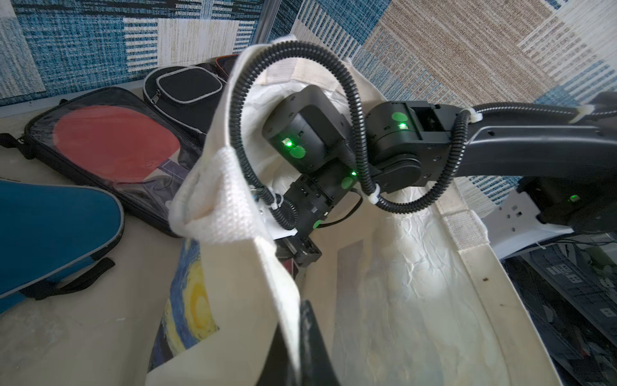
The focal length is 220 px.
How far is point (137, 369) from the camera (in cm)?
25.1
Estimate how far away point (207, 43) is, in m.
0.584
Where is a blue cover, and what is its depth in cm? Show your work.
Position in the image: (50, 234)
Endpoints: (62, 186), (62, 294)
Size in pixels = 294 - 186 = 108 px
True size ~ 12.6 cm
Depth = focal length * true size / size in pixels = 220 * 12.6 / 108 = 25.7 cm
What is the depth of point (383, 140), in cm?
20.2
